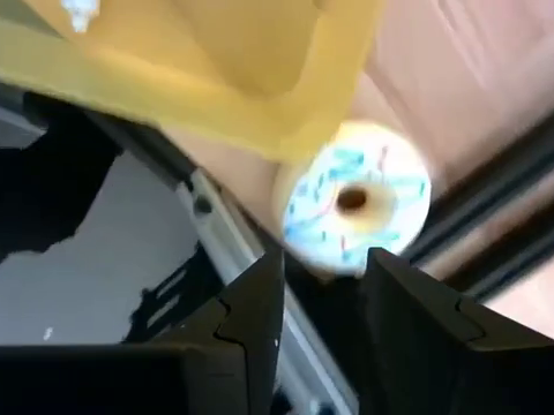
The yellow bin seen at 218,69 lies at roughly 18.7 cm from the camera.
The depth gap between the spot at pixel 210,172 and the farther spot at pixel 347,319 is 3.5 cm.
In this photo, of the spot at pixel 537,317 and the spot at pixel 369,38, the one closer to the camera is the spot at pixel 369,38.
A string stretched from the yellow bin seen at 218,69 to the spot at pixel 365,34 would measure 7.7 cm.
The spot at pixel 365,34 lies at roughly 14.3 cm from the camera.
